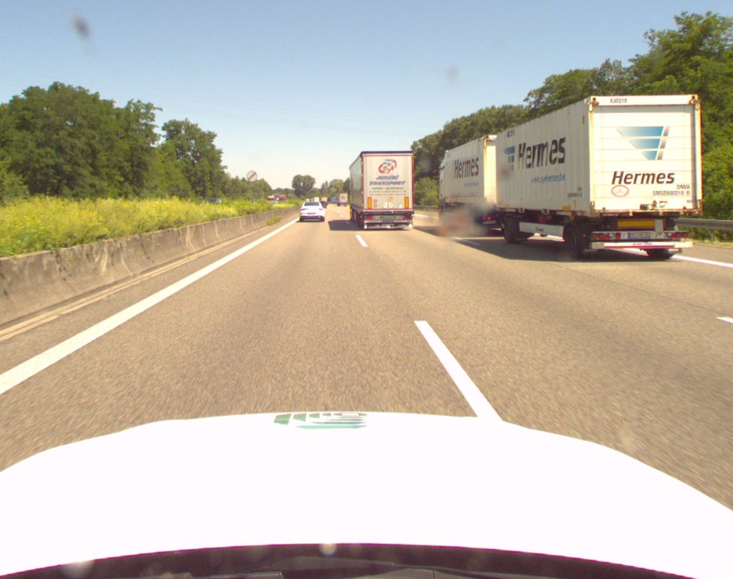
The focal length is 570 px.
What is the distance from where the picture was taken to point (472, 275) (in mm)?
11749

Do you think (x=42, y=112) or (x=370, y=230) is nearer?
(x=370, y=230)

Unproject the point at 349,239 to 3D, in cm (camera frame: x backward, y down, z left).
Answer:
(-2266, -202, 74)

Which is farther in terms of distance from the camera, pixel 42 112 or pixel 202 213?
pixel 42 112

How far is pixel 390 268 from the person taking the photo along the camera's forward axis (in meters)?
12.8

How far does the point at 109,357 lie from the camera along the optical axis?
5.65m

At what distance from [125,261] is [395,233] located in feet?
54.0

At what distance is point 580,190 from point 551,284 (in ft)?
15.8

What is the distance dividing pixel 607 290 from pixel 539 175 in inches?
303

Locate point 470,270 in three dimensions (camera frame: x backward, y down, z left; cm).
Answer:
(-1246, -45, -212)

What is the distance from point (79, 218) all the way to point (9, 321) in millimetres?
3697

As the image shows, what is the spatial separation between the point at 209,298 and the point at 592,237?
9.16m

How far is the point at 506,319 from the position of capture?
7.52 m

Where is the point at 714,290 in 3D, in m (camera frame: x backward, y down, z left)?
(-9.80, -0.06, -5.45)

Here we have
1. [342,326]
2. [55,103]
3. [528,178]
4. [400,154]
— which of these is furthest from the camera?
[55,103]

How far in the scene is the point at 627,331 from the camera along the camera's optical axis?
6879 millimetres

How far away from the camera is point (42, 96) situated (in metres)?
52.2

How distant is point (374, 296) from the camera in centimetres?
931

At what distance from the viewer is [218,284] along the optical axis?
34.6 feet

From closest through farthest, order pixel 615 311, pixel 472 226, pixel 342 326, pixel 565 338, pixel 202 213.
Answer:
pixel 565 338 → pixel 342 326 → pixel 615 311 → pixel 202 213 → pixel 472 226

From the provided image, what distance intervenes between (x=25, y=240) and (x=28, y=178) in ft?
179

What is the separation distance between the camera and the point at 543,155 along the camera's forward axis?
16222 millimetres
